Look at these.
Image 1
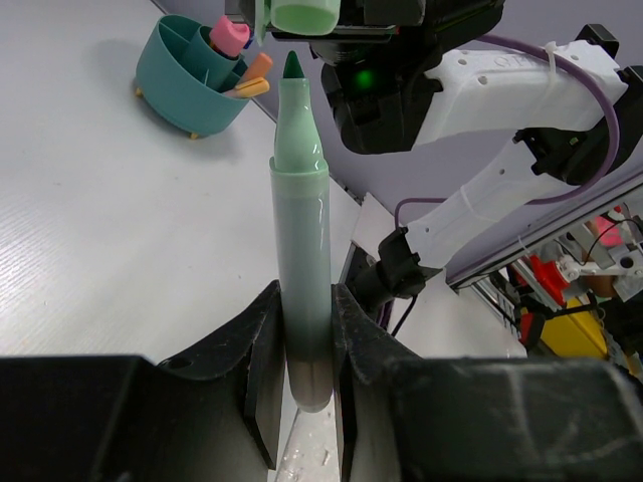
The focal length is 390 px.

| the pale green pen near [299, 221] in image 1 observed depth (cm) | 10.3 |
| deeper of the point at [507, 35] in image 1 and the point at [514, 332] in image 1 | point at [514, 332] in image 1 |
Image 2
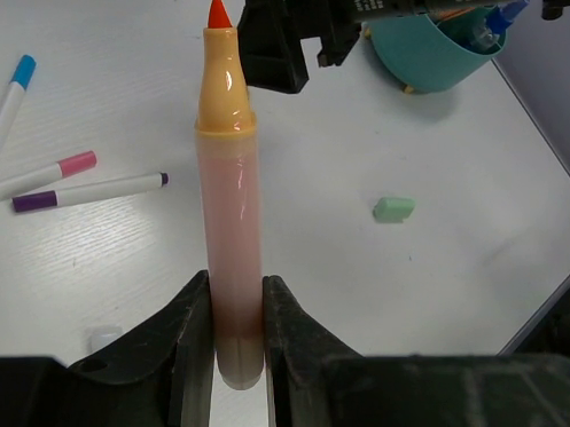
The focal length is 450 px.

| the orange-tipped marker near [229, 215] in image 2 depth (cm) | 11.5 |
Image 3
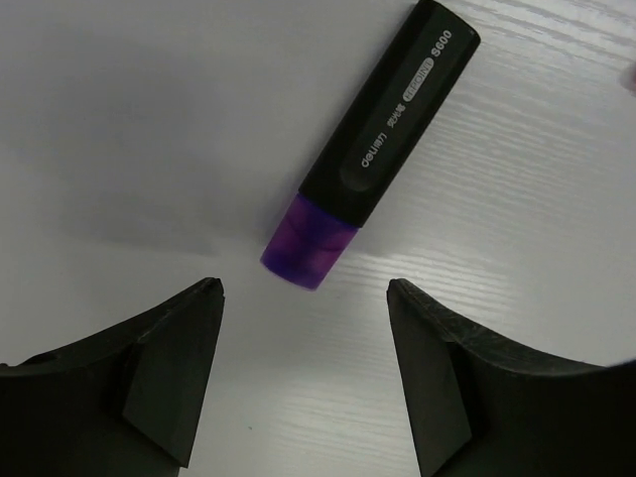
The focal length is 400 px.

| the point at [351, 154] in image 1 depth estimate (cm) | 83.0 |
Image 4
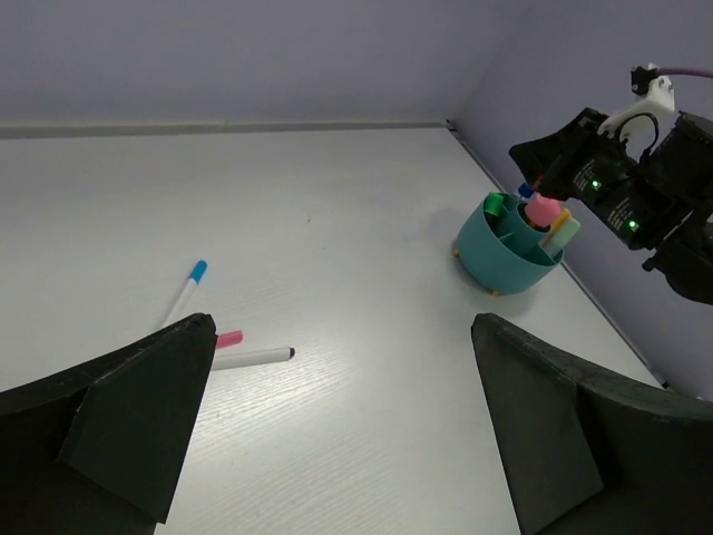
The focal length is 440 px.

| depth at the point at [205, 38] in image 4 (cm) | 57.2 |
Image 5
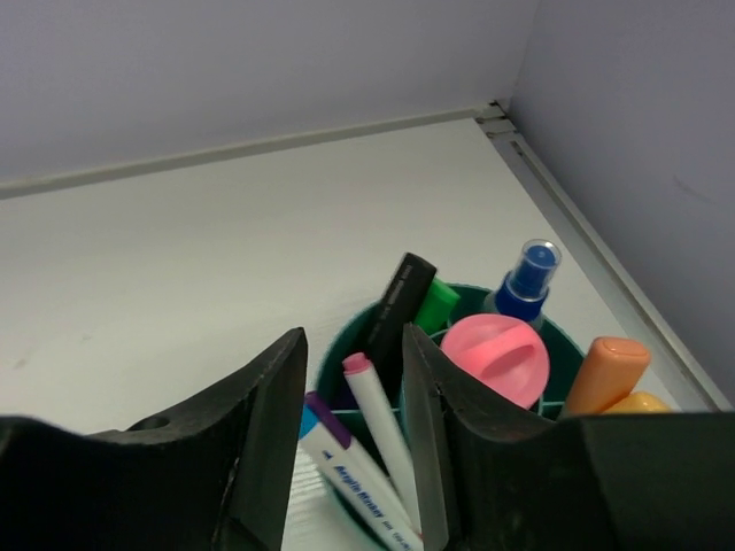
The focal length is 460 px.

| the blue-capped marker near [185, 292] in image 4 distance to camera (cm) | 47.2 |
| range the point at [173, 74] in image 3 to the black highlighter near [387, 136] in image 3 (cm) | 7.2 |
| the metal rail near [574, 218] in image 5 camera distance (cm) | 45.4 |
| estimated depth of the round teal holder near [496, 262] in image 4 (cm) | 63.3 |
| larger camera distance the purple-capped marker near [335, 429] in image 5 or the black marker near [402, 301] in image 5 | black marker |
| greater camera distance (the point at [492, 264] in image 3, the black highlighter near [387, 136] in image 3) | point at [492, 264] in image 3 |
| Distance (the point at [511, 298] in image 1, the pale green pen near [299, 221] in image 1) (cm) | 124.1 |
